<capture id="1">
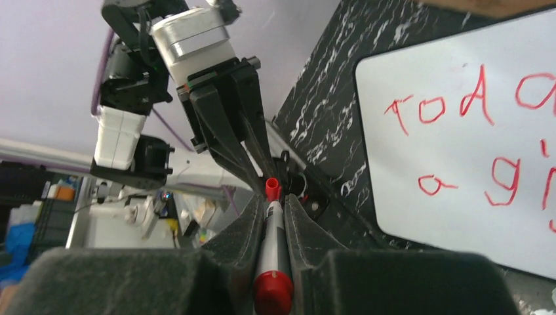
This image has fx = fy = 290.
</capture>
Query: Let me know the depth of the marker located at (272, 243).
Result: 9.0 cm.
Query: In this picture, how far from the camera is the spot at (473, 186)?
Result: 35.6 cm.
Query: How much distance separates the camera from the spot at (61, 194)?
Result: 288.1 cm.
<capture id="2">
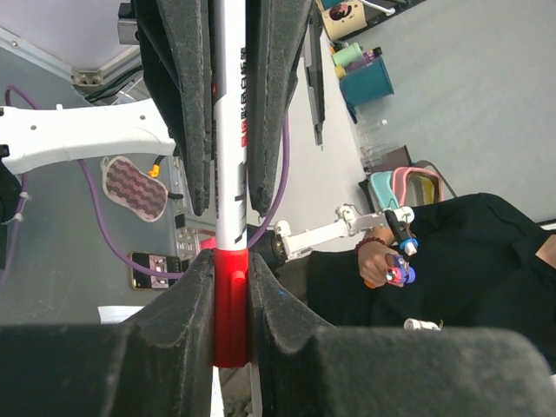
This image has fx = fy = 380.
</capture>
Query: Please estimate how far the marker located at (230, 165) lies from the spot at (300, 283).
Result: 103.7 cm.
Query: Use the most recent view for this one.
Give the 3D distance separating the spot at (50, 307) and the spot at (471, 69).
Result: 249.6 cm.
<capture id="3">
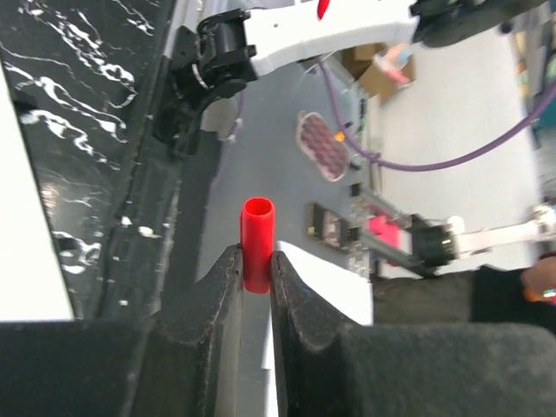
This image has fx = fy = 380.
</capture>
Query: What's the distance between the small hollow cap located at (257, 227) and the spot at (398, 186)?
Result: 244.5 cm.
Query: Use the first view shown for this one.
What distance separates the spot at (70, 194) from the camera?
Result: 292.8 cm.
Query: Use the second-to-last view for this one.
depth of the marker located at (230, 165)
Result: 11.1 cm.
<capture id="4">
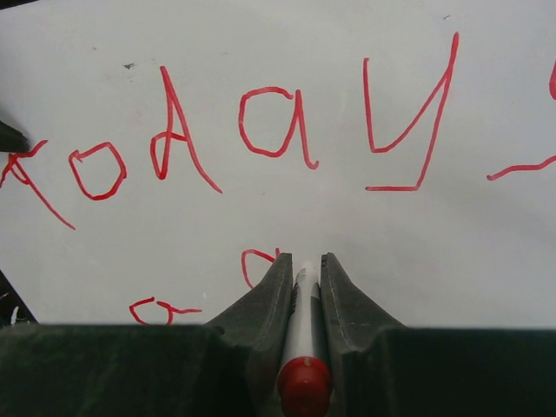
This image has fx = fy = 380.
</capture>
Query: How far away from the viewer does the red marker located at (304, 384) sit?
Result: 6.8 cm.
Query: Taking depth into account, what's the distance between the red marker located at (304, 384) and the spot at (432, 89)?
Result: 14.4 cm.
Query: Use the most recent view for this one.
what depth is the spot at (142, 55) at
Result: 18.3 cm.
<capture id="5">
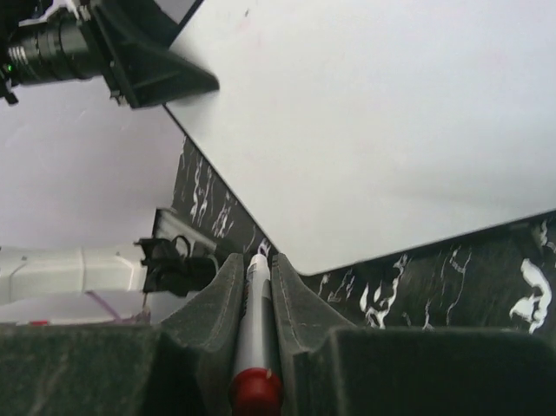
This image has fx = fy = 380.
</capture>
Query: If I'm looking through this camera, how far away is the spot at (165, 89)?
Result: 35.3 cm.
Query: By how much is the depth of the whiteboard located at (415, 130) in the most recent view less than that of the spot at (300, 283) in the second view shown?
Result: 81.9 cm.
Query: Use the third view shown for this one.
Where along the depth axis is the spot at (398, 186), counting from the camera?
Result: 244.1 cm.
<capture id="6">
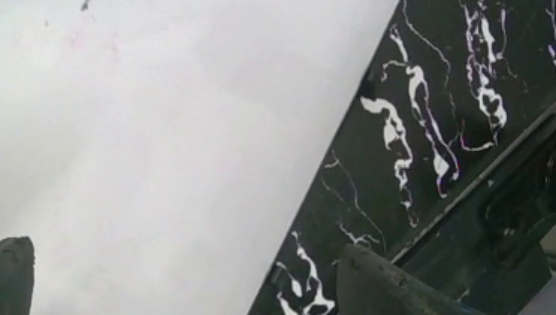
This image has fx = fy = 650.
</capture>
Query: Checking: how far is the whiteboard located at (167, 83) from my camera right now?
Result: 25.7 cm.
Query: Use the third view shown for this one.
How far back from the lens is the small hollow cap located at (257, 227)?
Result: 12.8 cm.
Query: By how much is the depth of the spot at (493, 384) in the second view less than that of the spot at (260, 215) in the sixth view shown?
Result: 35.3 cm.
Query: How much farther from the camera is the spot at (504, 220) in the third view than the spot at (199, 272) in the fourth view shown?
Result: 173.6 cm.
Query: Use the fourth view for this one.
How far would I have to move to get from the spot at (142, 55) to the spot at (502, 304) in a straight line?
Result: 23.3 cm.
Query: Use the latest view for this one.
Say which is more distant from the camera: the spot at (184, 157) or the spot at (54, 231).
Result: The spot at (184, 157).
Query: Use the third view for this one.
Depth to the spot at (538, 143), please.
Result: 220.4 cm.
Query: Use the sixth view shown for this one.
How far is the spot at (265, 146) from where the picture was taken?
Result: 35.9 cm.
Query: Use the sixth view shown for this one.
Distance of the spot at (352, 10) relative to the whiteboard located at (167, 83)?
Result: 18.1 cm.
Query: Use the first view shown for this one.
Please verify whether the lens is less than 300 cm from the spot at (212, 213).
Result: Yep.
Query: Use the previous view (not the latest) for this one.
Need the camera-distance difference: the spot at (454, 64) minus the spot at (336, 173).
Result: -11.5 cm.
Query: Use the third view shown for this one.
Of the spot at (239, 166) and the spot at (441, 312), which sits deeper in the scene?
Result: The spot at (441, 312).
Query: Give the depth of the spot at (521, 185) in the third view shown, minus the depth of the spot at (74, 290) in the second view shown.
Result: 144.1 cm.
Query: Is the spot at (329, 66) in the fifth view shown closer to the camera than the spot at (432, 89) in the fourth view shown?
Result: Nope.
